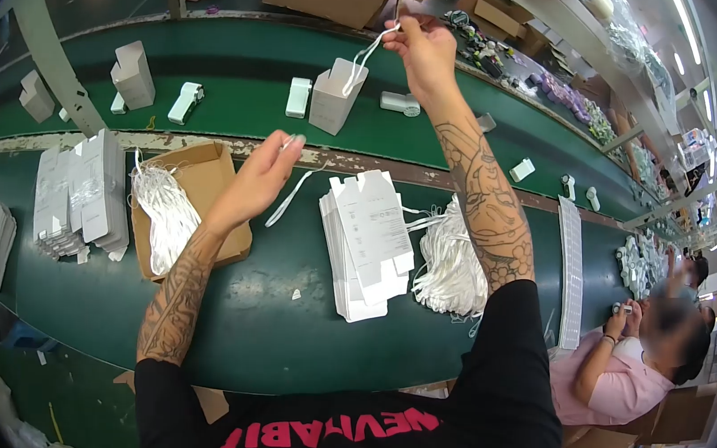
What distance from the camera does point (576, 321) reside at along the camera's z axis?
59.0 cm

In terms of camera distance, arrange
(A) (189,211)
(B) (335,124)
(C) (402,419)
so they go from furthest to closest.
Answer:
(B) (335,124) > (A) (189,211) > (C) (402,419)

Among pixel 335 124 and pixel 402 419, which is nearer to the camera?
pixel 402 419

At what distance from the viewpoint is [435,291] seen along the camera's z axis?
1.560ft

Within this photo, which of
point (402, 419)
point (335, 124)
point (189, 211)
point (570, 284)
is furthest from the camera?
point (570, 284)

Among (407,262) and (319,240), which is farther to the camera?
(319,240)

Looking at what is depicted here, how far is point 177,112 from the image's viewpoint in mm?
416

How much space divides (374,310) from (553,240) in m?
0.599

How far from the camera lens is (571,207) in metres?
0.716

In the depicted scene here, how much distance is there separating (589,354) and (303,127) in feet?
3.911

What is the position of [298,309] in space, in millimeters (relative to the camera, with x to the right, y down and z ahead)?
(-96, 137, 422)

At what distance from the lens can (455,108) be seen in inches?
11.12

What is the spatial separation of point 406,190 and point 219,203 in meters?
0.361

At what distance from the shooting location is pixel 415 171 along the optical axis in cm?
55.8

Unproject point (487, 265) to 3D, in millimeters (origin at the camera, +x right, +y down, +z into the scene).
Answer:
(160, 52, 314)

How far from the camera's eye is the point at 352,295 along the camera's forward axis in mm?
371

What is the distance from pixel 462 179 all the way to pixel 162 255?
45.2 cm

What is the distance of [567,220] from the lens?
0.675 m

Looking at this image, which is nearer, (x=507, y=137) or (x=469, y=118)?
(x=469, y=118)

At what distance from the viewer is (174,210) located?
38.3 centimetres

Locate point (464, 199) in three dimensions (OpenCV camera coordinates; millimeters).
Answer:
(130, -30, 320)

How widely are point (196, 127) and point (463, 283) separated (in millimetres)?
597

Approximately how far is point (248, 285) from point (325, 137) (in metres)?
0.322
